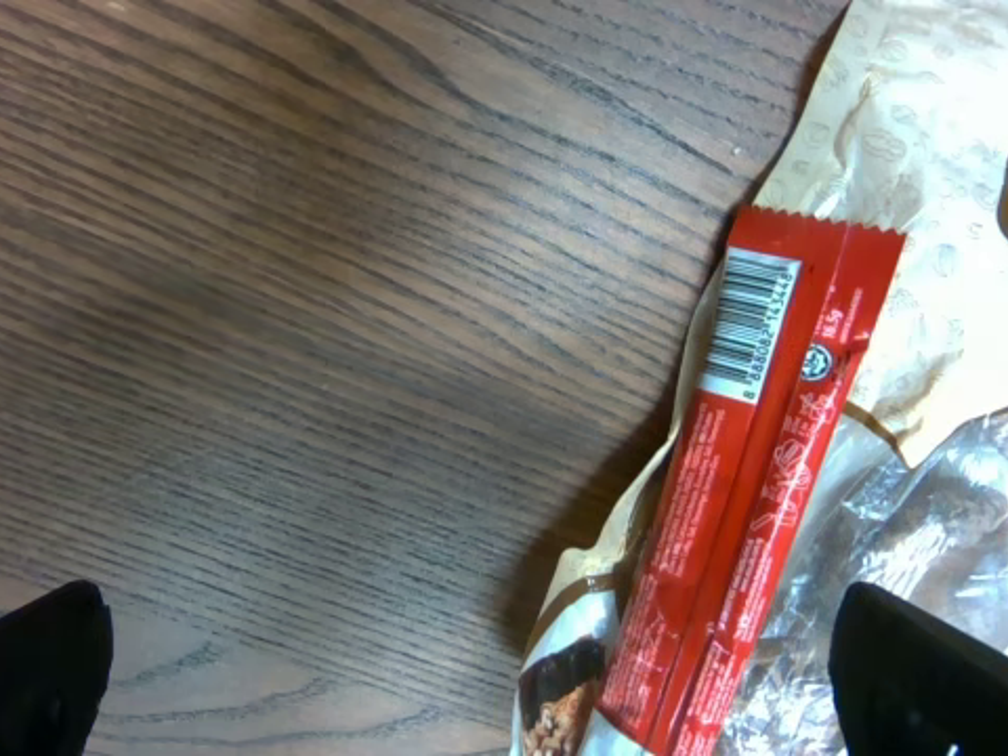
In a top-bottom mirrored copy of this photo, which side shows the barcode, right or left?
right
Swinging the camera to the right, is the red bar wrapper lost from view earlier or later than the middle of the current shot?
later
